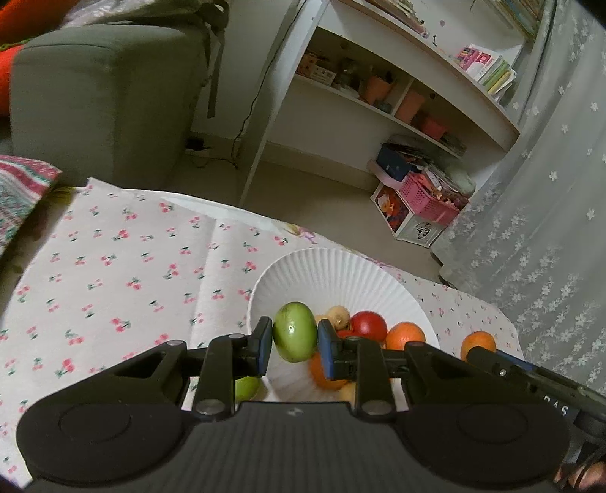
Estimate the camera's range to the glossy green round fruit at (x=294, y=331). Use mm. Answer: 147
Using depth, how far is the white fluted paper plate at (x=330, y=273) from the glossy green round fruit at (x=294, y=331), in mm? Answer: 163
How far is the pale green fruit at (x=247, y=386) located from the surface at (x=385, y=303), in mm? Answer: 187
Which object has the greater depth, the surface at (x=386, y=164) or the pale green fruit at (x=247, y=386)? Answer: surface at (x=386, y=164)
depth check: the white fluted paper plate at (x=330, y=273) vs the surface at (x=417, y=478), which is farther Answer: white fluted paper plate at (x=330, y=273)
